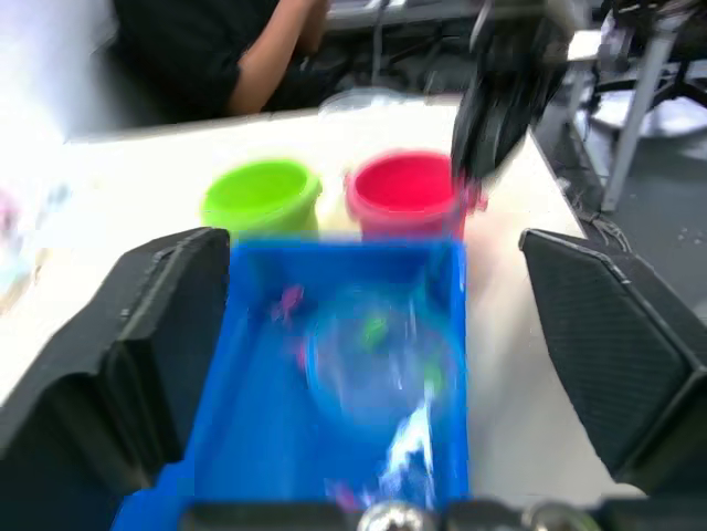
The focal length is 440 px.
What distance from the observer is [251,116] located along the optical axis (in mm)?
903

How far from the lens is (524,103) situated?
0.774ft

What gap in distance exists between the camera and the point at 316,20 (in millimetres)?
1002

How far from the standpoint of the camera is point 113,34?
83.9cm

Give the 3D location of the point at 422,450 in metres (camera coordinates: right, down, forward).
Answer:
(0.042, 0.109, 0.259)

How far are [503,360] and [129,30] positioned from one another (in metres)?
0.897

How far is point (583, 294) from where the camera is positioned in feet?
0.242

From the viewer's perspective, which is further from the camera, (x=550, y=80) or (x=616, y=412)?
(x=550, y=80)

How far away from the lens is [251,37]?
0.881 m

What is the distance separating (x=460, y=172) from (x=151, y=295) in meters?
0.236

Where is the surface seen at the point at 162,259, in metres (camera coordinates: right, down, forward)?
(-0.030, -0.001, 0.069)

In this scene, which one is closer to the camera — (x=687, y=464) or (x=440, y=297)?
(x=687, y=464)

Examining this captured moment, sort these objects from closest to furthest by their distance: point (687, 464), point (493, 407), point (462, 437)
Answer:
point (687, 464), point (462, 437), point (493, 407)

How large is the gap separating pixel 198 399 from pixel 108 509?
0.063ft

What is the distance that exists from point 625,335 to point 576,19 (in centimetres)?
21.3

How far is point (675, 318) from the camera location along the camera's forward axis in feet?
0.197

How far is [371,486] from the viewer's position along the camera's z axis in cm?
25.0

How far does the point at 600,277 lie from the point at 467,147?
0.642 feet

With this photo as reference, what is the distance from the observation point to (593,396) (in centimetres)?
7.2

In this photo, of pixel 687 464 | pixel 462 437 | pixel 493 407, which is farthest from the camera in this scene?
pixel 493 407

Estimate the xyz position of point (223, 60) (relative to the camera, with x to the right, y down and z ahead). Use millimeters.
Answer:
(-246, -395, 833)

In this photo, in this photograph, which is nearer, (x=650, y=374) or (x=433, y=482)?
(x=650, y=374)

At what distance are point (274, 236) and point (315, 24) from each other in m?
0.858
